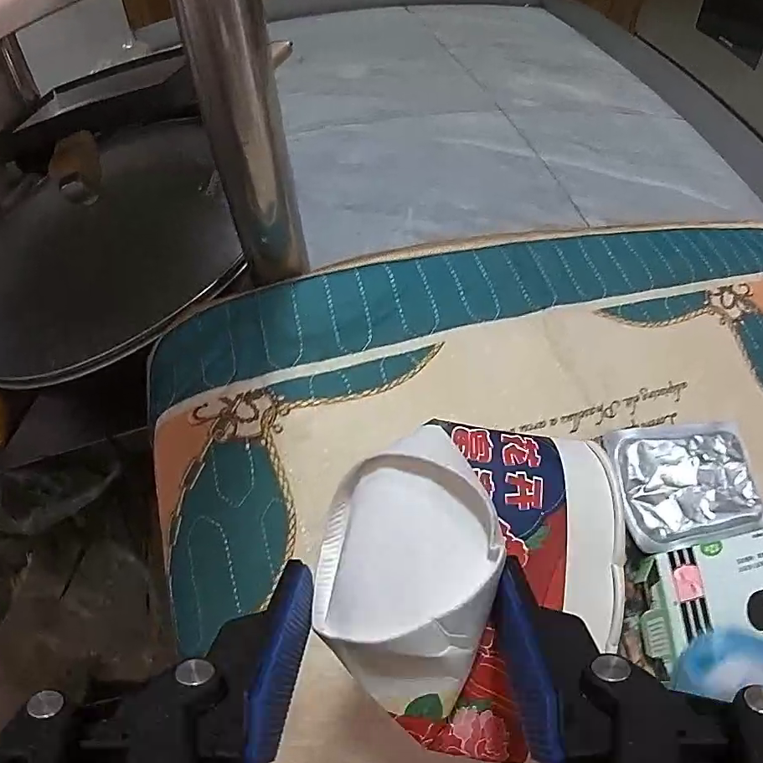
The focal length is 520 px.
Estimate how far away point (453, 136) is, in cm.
73.6
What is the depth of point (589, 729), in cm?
6.3
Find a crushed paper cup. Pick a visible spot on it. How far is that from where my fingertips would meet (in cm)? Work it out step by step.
Where the fingertips would meet: at (398, 583), depth ≈ 13.1 cm
Crushed paper cup: at (411, 548), depth ≈ 11.3 cm
Ahead = object depth − fingertip depth = 11.3 − 13.1 = -1.8 cm
Right of the fingertips ≈ 0.3 cm
Down from the fingertips ≈ -1.3 cm
Distance = √(ahead² + right² + down²) = √((-1.8)² + 0.3² + (-1.3)²) = 2.2 cm
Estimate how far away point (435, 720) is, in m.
0.110
